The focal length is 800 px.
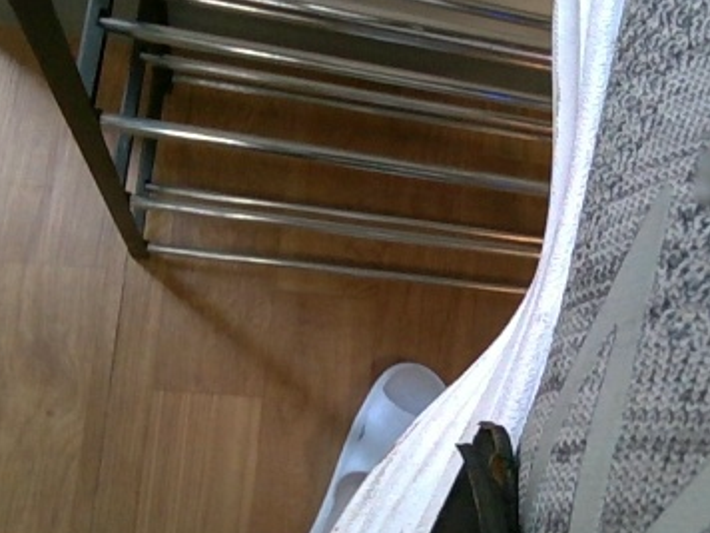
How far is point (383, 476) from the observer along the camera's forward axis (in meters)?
0.123

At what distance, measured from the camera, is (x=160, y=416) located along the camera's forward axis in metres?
0.701

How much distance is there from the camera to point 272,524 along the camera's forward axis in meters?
0.693

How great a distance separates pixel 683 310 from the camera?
71 mm

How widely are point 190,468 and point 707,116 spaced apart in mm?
666

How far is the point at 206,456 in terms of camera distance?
0.698m

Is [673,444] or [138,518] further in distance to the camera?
[138,518]

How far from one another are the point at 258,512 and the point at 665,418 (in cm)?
66.5

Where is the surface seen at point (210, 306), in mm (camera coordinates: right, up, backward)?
(-126, -36, -727)

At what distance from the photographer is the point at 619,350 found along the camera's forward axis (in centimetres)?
7.6

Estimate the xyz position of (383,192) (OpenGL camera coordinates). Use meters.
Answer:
(0.030, 0.071, -0.769)

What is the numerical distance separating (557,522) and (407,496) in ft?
0.142

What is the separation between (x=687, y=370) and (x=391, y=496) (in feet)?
0.197

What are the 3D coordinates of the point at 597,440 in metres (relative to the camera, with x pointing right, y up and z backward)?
(0.023, -0.017, -0.074)

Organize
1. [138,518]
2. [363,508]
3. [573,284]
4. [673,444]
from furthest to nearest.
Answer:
[138,518] > [363,508] > [573,284] > [673,444]

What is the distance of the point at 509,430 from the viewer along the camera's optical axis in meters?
0.096

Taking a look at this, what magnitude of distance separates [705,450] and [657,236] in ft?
0.074

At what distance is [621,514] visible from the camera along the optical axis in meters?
0.068

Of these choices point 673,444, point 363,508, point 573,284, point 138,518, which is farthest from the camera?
point 138,518

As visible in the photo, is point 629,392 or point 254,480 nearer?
point 629,392

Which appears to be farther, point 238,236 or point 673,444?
point 238,236

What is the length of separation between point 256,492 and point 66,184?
0.317m

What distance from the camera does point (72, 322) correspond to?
0.708m
